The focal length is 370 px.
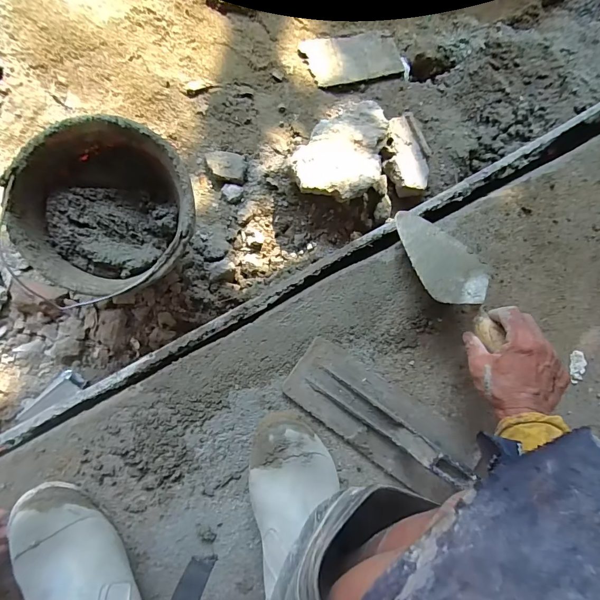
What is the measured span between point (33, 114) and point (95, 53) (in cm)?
15.3

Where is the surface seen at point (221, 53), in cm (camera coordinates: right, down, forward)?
(-14.8, -46.6, 69.5)

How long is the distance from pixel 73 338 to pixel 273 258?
0.372 meters

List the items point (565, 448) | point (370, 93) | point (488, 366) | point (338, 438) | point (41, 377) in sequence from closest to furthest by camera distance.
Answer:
point (565, 448) < point (488, 366) < point (338, 438) < point (41, 377) < point (370, 93)

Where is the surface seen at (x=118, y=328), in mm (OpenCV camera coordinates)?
(-315, 49, 638)

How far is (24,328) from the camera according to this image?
2.056ft

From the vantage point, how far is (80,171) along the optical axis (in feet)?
1.836

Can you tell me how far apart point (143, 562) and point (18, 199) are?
19.45 inches

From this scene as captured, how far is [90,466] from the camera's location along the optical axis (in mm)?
450

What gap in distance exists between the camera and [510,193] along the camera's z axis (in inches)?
20.74

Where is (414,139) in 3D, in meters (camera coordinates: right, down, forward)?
(0.220, -0.309, 0.708)

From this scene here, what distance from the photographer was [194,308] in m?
0.652

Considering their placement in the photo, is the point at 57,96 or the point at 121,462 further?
the point at 57,96

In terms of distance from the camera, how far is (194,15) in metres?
0.686

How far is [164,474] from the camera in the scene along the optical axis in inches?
18.21

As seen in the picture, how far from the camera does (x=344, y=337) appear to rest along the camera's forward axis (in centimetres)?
49.4

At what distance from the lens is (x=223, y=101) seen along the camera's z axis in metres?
0.679

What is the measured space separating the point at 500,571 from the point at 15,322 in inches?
29.41

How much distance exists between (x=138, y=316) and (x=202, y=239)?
0.586 feet

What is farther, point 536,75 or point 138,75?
point 536,75

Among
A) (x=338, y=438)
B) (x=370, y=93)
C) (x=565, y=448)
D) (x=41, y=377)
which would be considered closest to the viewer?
(x=565, y=448)

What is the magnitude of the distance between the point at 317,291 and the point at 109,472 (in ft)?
1.132

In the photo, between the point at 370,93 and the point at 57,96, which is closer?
the point at 57,96
